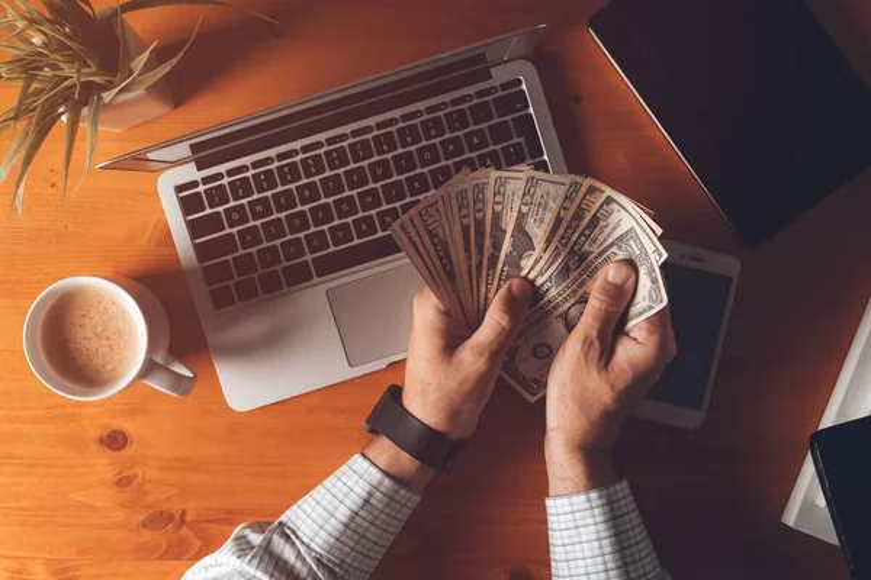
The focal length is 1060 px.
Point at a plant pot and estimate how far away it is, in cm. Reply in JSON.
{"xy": [135, 100], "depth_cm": 76.2}
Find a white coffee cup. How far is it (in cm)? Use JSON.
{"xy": [147, 351], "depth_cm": 75.3}
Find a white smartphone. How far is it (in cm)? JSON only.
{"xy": [693, 332], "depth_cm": 78.1}
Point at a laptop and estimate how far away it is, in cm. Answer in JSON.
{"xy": [334, 209], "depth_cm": 78.3}
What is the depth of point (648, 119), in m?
0.804
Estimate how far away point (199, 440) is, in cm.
81.2
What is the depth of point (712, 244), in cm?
79.7
